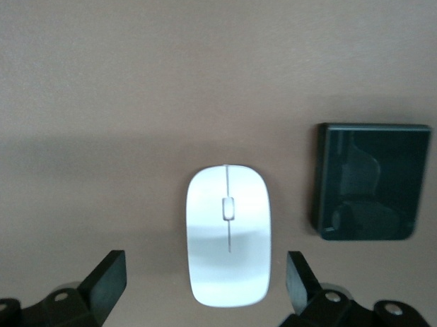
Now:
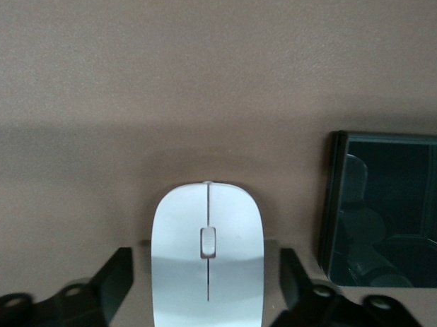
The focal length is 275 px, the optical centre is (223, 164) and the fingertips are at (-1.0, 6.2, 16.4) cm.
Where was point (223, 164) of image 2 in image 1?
[236, 151]
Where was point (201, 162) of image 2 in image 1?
[220, 150]
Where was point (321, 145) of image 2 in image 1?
[309, 134]
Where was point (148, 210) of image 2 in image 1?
[181, 188]
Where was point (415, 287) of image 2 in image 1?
[387, 240]
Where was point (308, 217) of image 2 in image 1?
[302, 190]
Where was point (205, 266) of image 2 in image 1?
[226, 227]
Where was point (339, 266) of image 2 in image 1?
[327, 226]
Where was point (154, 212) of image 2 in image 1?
[187, 189]
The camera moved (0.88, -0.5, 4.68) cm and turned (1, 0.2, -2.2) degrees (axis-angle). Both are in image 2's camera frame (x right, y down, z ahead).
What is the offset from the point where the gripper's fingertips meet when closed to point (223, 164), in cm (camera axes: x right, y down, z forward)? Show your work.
Same point in image 1: (236, 151)
Lens distortion: small
With the camera's turn undone = (236, 151) rotated by (-1, -0.2, 2.2) degrees = (235, 156)
Parallax in x = 235 - 223 = 12 px
Pixels from centre = 235 - 223 = 12 px
Depth = (focal length × move right - pixels from centre × move ahead) / parallax = (275 × 0.88 - 12 × 4.68) / 12 = (242 - 56.16) / 12 = 185.84 / 12 = 15.5 cm
Right of the camera = (x - centre x) × depth / focal length = (223 - 223) × 15.5 / 275 = 0.0 cm
Down from the camera = (y - centre y) × depth / focal length = (164 - 164) × 15.5 / 275 = 0.0 cm
From the fingertips = (right, down, depth) - fingertips = (0.0, 0.0, 15.5) - (-1.0, 6.2, 16.4) = (1.0, -6.2, -0.9) cm
Would closing now pinch that exact spot? no
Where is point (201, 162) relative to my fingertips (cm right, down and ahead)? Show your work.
Same point in image 1: (220, 150)
Lens distortion: small
With the camera's turn undone = (220, 150) rotated by (-1, -0.2, 2.2) degrees = (219, 155)
Parallax in x = 219 - 201 = 18 px
Pixels from centre = 219 - 223 = -4 px
Depth = (focal length × move right - pixels from centre × move ahead) / parallax = (275 × 0.88 - (-4) × 4.68) / 18 = (242 - (-18.72)) / 18 = 260.72 / 18 = 14.5 cm
Right of the camera = (x - centre x) × depth / focal length = (201 - 223) × 14.5 / 275 = -1.2 cm
Down from the camera = (y - centre y) × depth / focal length = (162 - 164) × 14.5 / 275 = -0.1 cm
From the fingertips = (right, down, depth) - fingertips = (-1.2, -0.1, 14.5) - (-1.0, 6.2, 16.4) = (-0.2, -6.3, -1.9) cm
Would closing now pinch that exact spot? no
